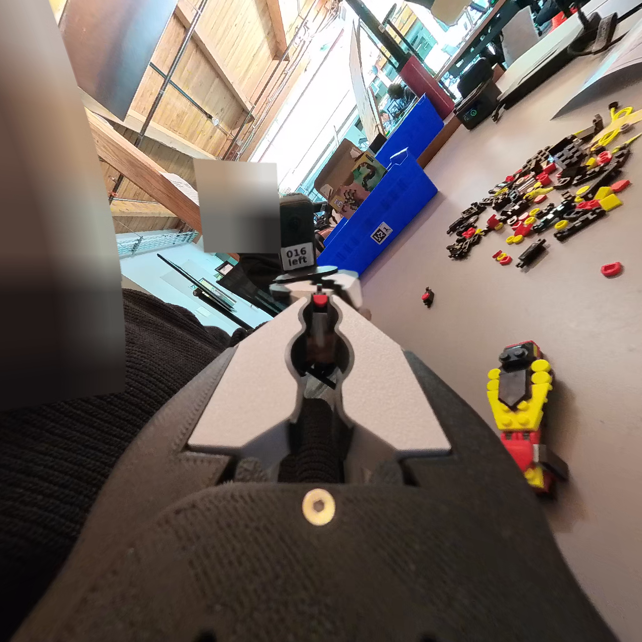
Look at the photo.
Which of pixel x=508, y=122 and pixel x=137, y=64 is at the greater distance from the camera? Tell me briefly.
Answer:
Comparing how far pixel x=508, y=122 and pixel x=137, y=64 are from the camera, the farther is pixel x=137, y=64.
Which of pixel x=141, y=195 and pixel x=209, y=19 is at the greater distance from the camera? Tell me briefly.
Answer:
Comparing how far pixel x=141, y=195 and pixel x=209, y=19 are from the camera, the farther is pixel x=141, y=195.
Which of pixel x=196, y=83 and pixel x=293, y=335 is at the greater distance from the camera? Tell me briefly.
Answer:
Comparing how far pixel x=196, y=83 and pixel x=293, y=335 are from the camera, the farther is pixel x=196, y=83.
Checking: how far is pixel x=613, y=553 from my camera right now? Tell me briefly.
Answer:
Pixel x=613, y=553 lies at roughly 10cm from the camera.
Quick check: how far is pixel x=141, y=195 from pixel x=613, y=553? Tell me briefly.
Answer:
The actual distance between pixel x=141, y=195 and pixel x=613, y=553 is close to 590cm.
